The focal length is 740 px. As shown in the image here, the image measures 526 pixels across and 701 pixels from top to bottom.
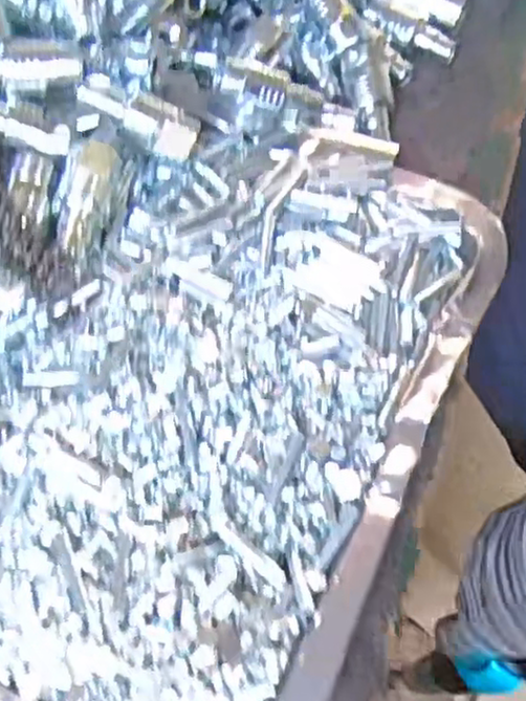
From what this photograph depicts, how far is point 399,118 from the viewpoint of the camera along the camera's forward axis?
36.8 centimetres

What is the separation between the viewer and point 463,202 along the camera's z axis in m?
0.316

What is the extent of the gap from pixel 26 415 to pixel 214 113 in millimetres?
161

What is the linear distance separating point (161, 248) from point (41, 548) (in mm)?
120

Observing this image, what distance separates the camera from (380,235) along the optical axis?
12.09 inches

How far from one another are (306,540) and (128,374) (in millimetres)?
84

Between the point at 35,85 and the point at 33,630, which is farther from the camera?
the point at 35,85

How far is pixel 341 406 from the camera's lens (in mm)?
267

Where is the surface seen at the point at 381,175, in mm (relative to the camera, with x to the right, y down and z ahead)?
(51, -76, 321)

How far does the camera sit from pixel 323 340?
0.275 metres

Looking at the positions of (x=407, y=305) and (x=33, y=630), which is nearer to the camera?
(x=33, y=630)

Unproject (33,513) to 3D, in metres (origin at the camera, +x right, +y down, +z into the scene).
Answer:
(-0.077, 0.054, 0.249)

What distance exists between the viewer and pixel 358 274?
0.974 ft

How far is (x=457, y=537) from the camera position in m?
0.810

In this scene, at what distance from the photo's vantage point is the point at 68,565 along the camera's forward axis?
0.796ft

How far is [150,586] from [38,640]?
3.8cm

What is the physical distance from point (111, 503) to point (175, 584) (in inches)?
1.40

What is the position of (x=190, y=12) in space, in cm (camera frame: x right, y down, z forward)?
(-3.3, -15.5, 33.0)

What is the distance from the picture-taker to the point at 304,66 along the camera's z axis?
374 millimetres

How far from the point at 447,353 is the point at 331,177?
9.3 centimetres
